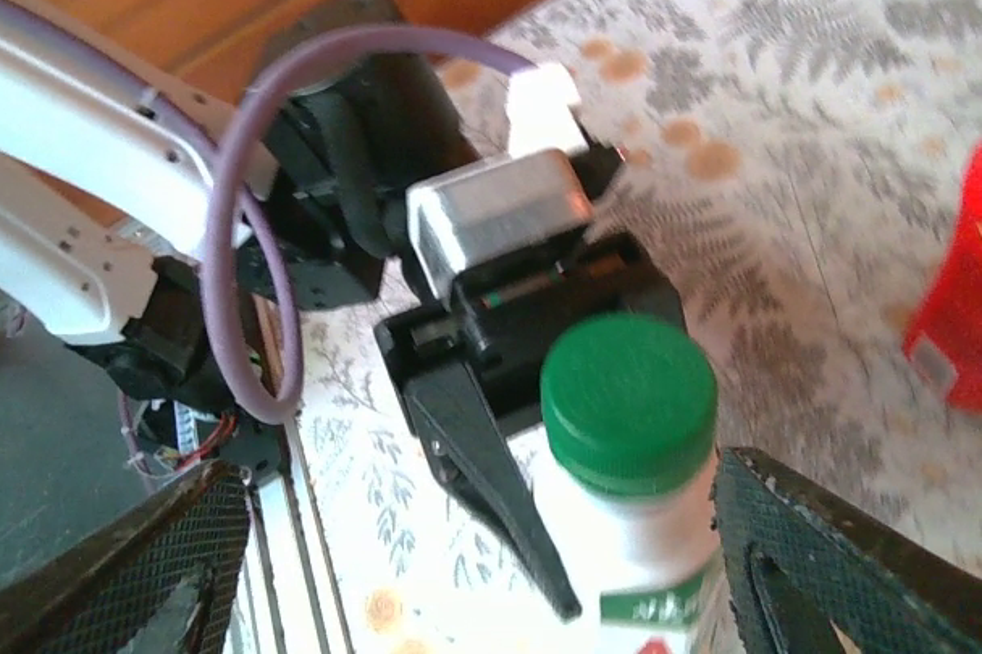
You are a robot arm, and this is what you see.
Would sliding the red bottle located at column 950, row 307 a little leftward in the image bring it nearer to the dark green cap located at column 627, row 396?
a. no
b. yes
b.
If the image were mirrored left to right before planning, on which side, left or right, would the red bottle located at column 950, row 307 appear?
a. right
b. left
b.
